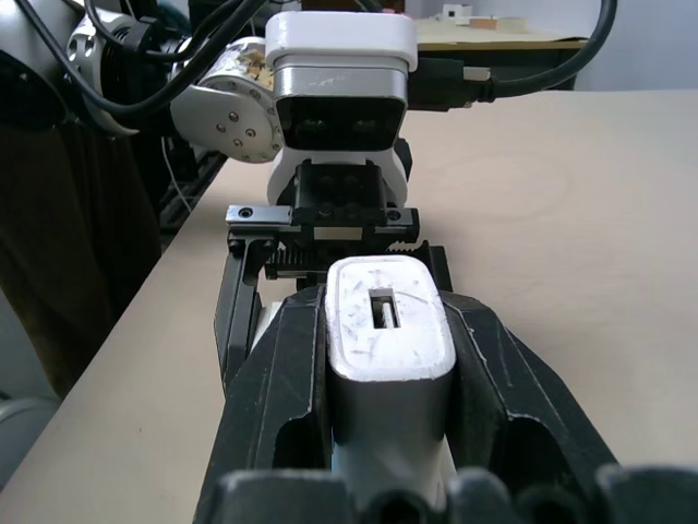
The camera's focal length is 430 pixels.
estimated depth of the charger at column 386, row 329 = 8 cm
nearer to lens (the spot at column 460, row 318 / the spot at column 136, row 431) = The spot at column 460, row 318
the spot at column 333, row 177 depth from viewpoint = 18 cm
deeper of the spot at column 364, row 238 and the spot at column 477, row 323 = The spot at column 364, row 238
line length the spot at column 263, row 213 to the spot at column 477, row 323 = 11 cm
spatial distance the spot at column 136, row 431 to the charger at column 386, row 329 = 13 cm
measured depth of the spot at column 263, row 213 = 17 cm
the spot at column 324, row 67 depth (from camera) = 13 cm
